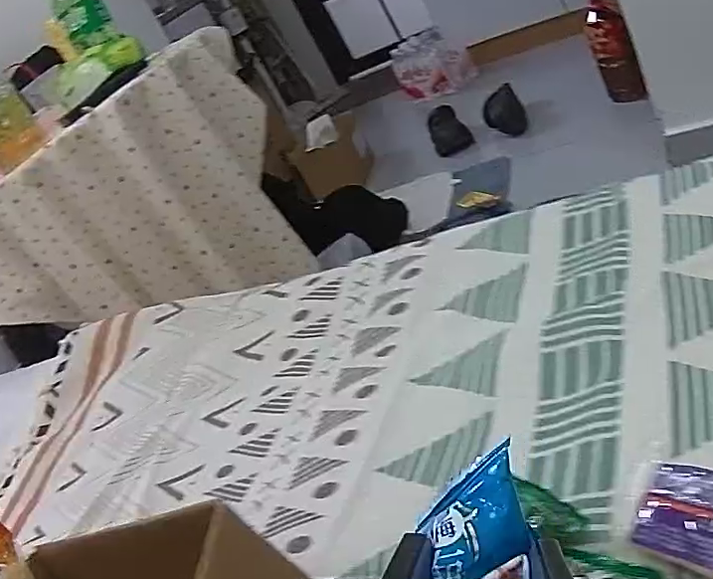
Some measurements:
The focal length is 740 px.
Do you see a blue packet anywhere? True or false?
True.
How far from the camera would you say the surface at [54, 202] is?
0.94 metres.
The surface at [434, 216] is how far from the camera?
1.82 metres.
